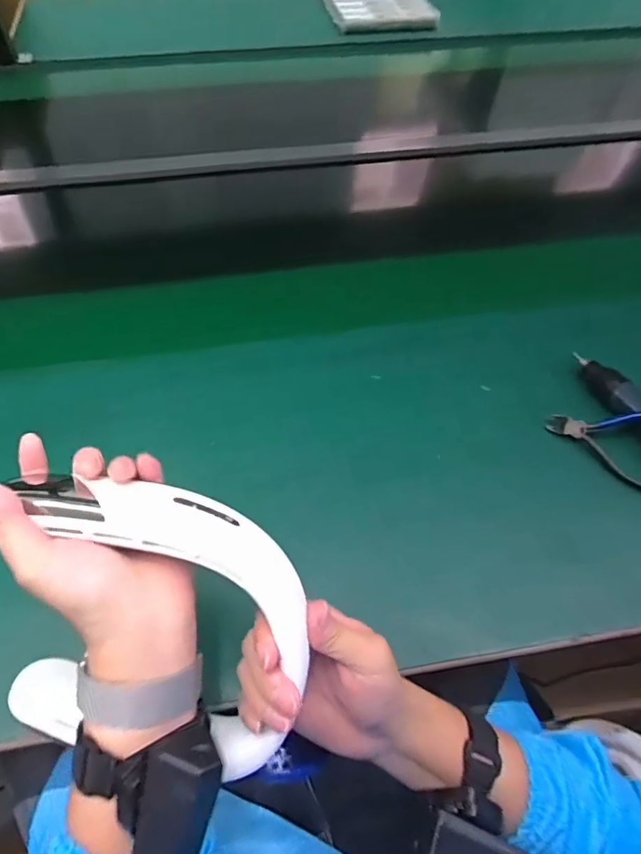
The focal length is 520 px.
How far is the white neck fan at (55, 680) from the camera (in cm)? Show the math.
Endpoints: (225, 504), (225, 783)
Real size ≈ 17.9 cm
Apparent size = 783 - 504 = 279 px
Distance from the camera = focal length * real size / apparent size = 520 * 17.9 / 279 = 33.4 cm
